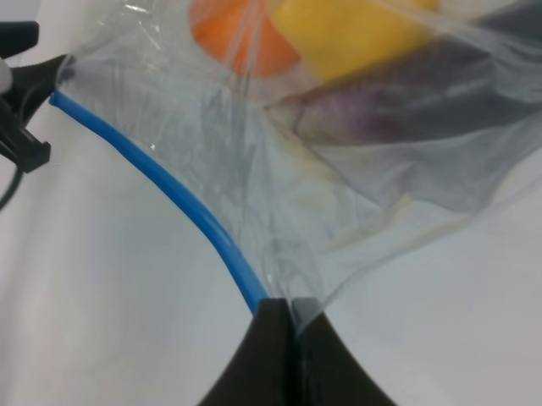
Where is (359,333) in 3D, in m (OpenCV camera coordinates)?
(0.036, 0.054, 0.216)

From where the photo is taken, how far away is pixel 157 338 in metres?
0.299

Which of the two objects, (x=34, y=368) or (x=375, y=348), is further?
(x=34, y=368)

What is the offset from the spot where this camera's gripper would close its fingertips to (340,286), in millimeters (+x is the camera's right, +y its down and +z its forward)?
(26, 6, 101)

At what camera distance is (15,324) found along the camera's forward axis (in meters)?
0.414

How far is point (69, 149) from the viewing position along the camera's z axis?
411 mm

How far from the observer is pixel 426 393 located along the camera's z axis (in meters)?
0.194

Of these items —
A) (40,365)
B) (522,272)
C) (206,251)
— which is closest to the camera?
(522,272)

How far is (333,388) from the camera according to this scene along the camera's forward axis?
81 millimetres

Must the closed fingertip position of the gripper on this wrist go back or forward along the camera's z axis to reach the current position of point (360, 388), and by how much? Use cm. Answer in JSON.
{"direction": "back", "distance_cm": 3.9}

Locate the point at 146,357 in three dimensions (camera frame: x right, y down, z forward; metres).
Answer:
(-0.074, 0.090, 0.302)

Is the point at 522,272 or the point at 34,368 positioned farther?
the point at 34,368

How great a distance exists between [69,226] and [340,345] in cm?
33.8

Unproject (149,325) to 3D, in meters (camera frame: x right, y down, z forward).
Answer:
(-0.073, 0.072, 0.306)

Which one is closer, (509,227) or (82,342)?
(509,227)

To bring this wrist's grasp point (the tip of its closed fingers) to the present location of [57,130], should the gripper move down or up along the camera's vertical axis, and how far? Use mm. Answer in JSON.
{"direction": "up", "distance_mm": 90}

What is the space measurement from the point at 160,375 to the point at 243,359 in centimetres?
22.1

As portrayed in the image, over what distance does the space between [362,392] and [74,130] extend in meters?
0.383

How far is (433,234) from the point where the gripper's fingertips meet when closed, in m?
0.101

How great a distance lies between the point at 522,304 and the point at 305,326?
0.113 metres

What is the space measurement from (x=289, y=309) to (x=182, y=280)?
7.71 inches

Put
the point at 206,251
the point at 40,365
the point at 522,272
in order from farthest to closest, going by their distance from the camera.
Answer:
1. the point at 40,365
2. the point at 206,251
3. the point at 522,272

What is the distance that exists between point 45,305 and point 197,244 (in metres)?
0.167

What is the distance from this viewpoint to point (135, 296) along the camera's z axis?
0.320 metres

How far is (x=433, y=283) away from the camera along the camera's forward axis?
0.201 m

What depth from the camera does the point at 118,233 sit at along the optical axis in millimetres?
347

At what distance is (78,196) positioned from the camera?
390 mm
